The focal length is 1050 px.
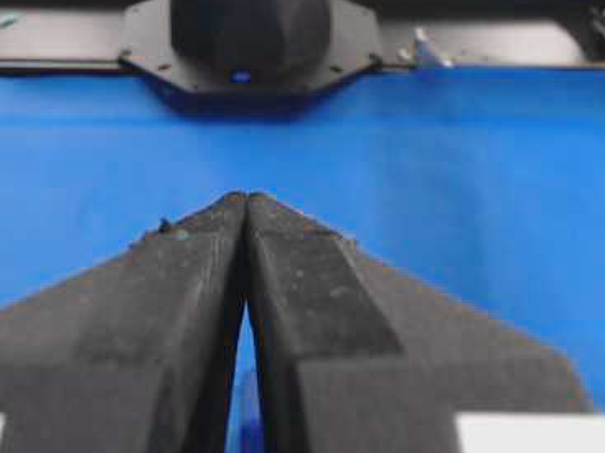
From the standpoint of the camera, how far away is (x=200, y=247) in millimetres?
131

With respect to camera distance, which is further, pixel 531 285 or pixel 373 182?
pixel 373 182

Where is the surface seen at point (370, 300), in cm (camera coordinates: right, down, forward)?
(0.7, 0.8, 11.0)

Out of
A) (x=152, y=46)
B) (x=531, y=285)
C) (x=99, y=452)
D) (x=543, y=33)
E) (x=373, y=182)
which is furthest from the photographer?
(x=543, y=33)

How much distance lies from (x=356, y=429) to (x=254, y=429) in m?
0.378

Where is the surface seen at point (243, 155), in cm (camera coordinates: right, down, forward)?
(-4.0, -4.8, 70.2)

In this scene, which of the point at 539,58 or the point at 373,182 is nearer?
the point at 373,182

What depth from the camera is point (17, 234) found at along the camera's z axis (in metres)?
0.624

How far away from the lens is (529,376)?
9.1 centimetres

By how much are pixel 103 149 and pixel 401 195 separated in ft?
0.662

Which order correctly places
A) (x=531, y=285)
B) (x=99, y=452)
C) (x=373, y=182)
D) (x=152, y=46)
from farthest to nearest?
1. (x=152, y=46)
2. (x=373, y=182)
3. (x=531, y=285)
4. (x=99, y=452)

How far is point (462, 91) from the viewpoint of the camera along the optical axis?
0.759 m

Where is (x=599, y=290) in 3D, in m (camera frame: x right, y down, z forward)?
(0.168, 0.036, 0.610)

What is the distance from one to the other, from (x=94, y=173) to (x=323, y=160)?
152mm

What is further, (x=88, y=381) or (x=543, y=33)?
(x=543, y=33)

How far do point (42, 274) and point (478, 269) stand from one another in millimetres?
253

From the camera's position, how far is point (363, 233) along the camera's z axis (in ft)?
2.112

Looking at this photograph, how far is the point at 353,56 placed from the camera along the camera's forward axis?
2.515ft

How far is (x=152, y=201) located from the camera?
25.91 inches

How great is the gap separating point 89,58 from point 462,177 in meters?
0.287

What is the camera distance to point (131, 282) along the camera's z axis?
116 mm

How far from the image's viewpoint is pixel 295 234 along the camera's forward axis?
0.138m

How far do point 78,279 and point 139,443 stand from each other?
35 mm
